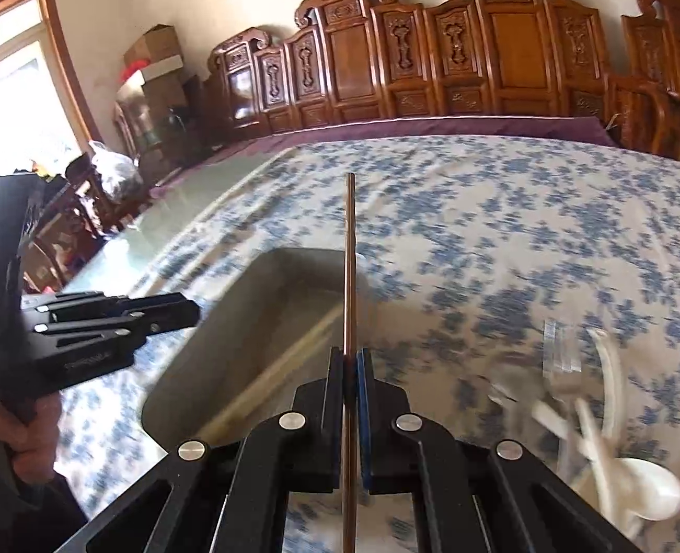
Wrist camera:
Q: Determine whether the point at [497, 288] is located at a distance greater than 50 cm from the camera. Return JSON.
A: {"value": false}
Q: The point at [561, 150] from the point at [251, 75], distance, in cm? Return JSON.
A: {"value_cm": 161.7}
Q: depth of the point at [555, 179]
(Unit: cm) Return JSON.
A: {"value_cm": 37.4}
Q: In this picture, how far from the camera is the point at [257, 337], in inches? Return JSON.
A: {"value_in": 11.9}
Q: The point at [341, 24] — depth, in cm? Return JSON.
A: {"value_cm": 111.0}
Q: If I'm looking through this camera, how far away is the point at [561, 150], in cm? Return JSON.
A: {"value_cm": 43.9}
